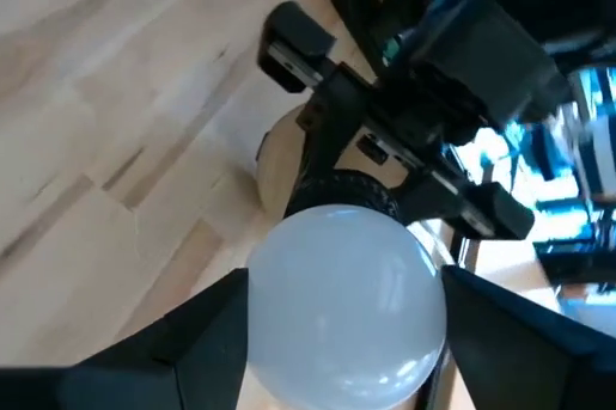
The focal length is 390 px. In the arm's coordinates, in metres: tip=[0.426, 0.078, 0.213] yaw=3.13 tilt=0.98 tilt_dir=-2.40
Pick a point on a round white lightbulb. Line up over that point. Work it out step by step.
Round white lightbulb: pixel (345, 313)
Spot straight below the gripper: (351, 281)
Offset right in the picture: about -0.015 m
Offset up in the picture: about -0.008 m
Picture right, in the arm's axes = (cos(yaw), sin(yaw)) = (cos(3.13), sin(3.13)) = (-1.000, 0.012)
Picture up, in the arm's axes = (-sin(yaw), cos(yaw)) = (-0.012, -1.000)
Move = offset right * picture right + offset up * picture up = -0.015 * (-1.000, 0.012) + (-0.008) * (-0.012, -1.000) = (0.015, 0.008) m
New position = tip + move = (0.426, 0.078) + (0.015, 0.008) = (0.441, 0.086) m
Distance to move = sqrt(0.015^2 + 0.008^2) = 0.017 m
Lined up to begin with (within 0.02 m)? 0.017 < 0.02, so yes
